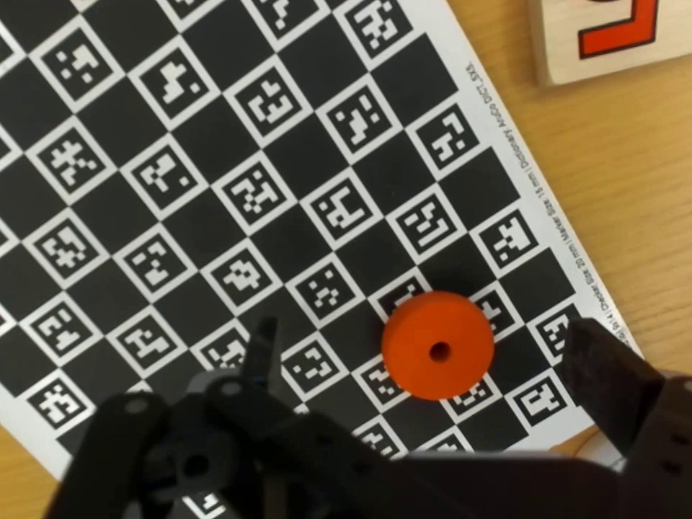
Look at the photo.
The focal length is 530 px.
**Measured side to side, is the orange disc larger than 8cm? (Y/N)**
N

**distance from camera to the checkered board (centimeters)? Reply in plain English.**
It's roughly 16.4cm from the lens.

**What is the distance between the camera and the orange disc (centimeters)? Reply in plain English.**
Its depth is about 18.0cm.

